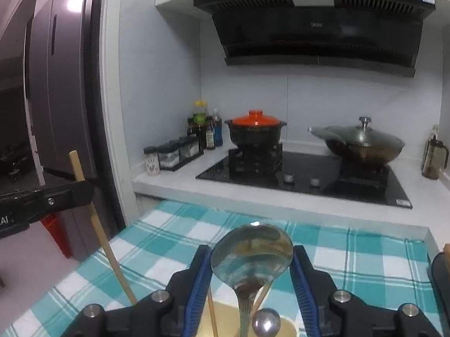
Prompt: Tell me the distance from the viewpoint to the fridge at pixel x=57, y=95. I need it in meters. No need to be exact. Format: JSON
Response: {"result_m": 0.79}

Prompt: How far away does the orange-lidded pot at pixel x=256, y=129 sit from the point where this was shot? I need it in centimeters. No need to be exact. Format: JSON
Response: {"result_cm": 85}

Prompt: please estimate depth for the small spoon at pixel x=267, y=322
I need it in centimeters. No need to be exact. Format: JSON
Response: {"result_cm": 26}

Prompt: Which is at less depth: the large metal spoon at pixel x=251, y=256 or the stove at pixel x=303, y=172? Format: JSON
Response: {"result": "large metal spoon"}

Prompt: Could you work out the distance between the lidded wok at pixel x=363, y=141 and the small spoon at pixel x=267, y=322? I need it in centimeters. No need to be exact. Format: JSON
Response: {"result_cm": 64}

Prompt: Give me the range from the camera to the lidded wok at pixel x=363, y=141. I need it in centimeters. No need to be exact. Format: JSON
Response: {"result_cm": 69}

